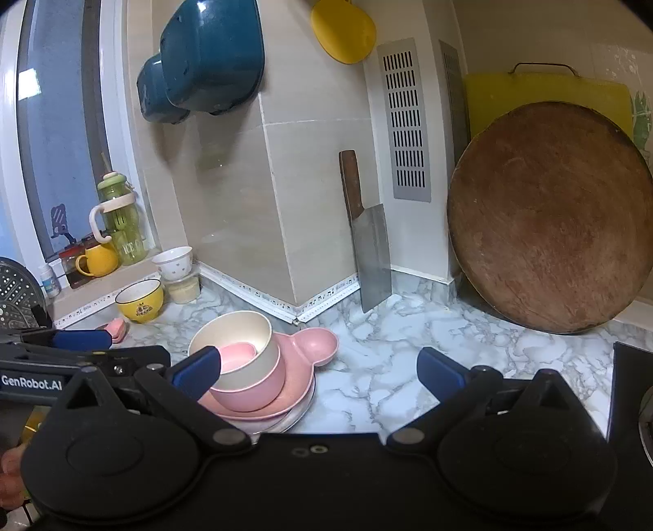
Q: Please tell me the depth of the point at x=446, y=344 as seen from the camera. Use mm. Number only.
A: 456
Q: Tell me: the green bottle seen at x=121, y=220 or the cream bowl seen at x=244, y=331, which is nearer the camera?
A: cream bowl
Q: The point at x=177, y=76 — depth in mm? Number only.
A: 321
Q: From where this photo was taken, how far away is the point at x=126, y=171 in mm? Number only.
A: 696
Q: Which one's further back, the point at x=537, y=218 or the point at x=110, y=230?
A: point at x=110, y=230
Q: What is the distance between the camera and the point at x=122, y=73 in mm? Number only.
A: 570
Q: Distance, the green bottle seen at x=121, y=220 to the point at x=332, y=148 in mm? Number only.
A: 584
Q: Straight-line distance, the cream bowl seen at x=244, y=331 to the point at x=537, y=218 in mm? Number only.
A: 452
